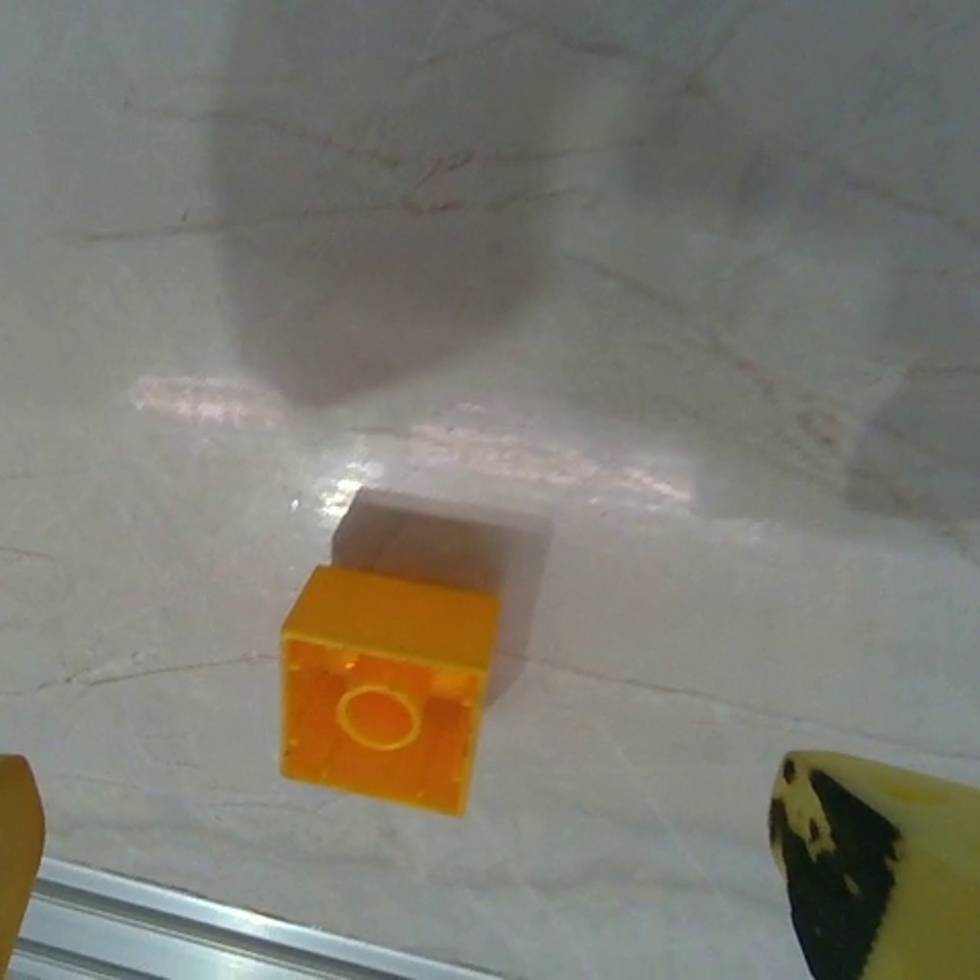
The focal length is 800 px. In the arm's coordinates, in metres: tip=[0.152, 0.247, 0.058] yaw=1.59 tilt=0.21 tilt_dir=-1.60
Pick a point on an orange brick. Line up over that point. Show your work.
Orange brick: pixel (382, 691)
Going straight down, the gripper lands at: (445, 639)
Offset right in the picture: about -0.009 m
Offset up in the picture: about -0.010 m
Picture right, in the arm's axes = (cos(yaw), sin(yaw)) = (cos(1.59), sin(1.59)) = (-0.019, 1.000)
Picture up, in the arm's axes = (-sin(yaw), cos(yaw)) = (-1.000, -0.019)
Move = offset right * picture right + offset up * picture up = -0.009 * (-0.019, 1.000) + (-0.010) * (-1.000, -0.019) = (0.010, -0.009) m
Target = tip + move = (0.152, 0.247) + (0.010, -0.009) = (0.162, 0.238) m
Length of the move = sqrt(0.010^2 + (-0.009)^2) = 0.013 m
Lined up to begin with (within 0.02 m)? 0.013 < 0.02, so yes
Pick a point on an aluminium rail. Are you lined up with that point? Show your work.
Aluminium rail: pixel (215, 934)
Going straight down, the gripper lands at: (445, 639)
Offset right in the picture: about -0.060 m
Offset up in the picture: about -0.117 m
Picture right, in the arm's axes = (cos(yaw), sin(yaw)) = (cos(1.59), sin(1.59)) = (-0.019, 1.000)
Picture up, in the arm's axes = (-sin(yaw), cos(yaw)) = (-1.000, -0.019)
Move = offset right * picture right + offset up * picture up = -0.060 * (-0.019, 1.000) + (-0.117) * (-1.000, -0.019) = (0.118, -0.058) m
Target = tip + move = (0.152, 0.247) + (0.118, -0.058) = (0.270, 0.189) m
Length of the move = sqrt(0.118^2 + (-0.058)^2) = 0.131 m
Lined up (within 0.02 m)? 0.131 >= 0.02, so no
